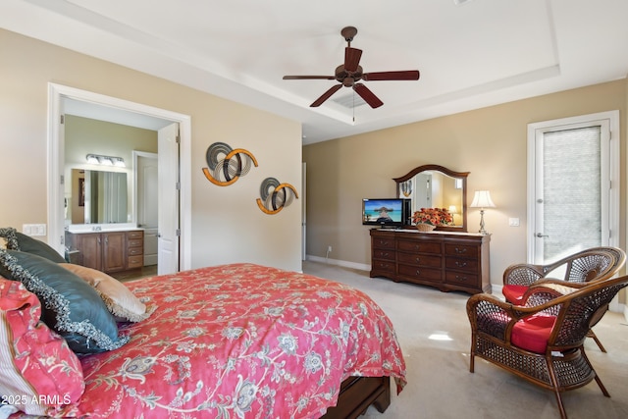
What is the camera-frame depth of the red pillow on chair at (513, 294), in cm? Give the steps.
Opposite edges: (502, 289), (527, 289)
Physical span parallel to the image plane: about 23.9 cm
Span in pixels = 527 - 502 = 25 px
Focal length: about 290 px
Depth = focal length * physical span / span in pixels = 290 * 23.9 / 25 = 277.2 cm
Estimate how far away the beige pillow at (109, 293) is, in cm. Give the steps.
Opposite edges: (59, 264), (148, 316)
Physical span parallel to the image plane: about 45.3 cm
Span in pixels = sqrt((148 - 59)^2 + (316 - 264)^2) = 103 px
Depth = focal length * physical span / span in pixels = 290 * 45.3 / 103 = 127.5 cm
